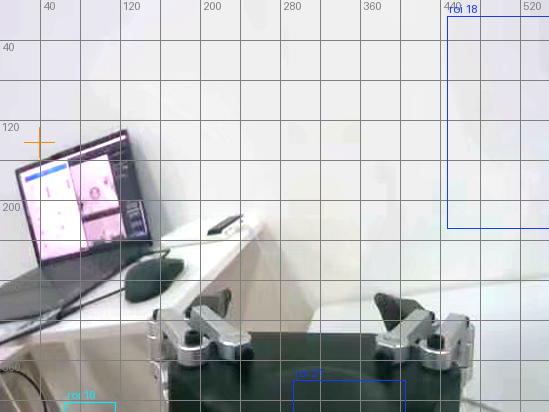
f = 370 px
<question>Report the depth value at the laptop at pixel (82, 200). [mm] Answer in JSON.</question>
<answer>{"value_mm": 829}</answer>
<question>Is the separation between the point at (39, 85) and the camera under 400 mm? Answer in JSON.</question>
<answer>{"value": false}</answer>
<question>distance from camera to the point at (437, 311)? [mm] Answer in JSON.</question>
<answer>{"value_mm": 597}</answer>
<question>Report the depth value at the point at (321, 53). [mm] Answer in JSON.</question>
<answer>{"value_mm": 618}</answer>
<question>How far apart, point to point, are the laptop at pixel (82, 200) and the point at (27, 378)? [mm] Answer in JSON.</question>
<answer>{"value_mm": 561}</answer>
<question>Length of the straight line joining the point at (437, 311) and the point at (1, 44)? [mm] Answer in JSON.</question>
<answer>{"value_mm": 1044}</answer>
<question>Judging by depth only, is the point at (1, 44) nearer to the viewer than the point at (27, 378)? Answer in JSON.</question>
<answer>{"value": true}</answer>
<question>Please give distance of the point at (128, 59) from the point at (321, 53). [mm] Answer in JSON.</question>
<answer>{"value_mm": 392}</answer>
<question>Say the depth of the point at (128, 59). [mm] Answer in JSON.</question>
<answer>{"value_mm": 742}</answer>
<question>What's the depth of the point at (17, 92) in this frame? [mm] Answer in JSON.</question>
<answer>{"value_mm": 851}</answer>
